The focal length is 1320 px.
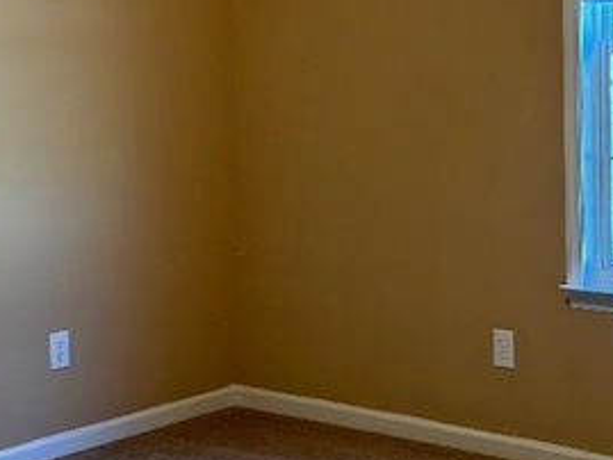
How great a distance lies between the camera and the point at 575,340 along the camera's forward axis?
13.6 feet

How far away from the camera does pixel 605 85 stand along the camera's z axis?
13.2 ft

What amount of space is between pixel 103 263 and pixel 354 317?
908 millimetres

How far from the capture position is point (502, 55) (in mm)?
4216

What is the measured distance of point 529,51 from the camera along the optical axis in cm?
414

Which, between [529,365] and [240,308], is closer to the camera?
[529,365]

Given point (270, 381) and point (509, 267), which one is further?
point (270, 381)

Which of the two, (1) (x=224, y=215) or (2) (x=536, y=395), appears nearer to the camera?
(2) (x=536, y=395)

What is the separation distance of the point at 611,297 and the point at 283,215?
140cm

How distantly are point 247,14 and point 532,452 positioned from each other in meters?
1.92

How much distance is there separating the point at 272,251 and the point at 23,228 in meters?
1.00

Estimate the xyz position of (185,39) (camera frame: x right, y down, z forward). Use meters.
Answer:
(-0.45, -0.71, 4.89)

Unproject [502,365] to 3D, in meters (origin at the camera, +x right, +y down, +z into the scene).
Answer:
(0.65, 0.45, 4.36)

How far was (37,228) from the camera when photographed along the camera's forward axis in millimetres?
4471

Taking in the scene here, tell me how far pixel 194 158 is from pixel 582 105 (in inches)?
62.1

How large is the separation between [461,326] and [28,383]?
4.79 feet

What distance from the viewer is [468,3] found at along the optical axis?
14.0 ft

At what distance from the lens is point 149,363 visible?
16.0ft

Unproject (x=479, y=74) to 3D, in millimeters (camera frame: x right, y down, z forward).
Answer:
(567, -511, 4285)

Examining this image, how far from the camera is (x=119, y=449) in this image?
4621mm

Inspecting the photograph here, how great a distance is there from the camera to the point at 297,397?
16.3ft
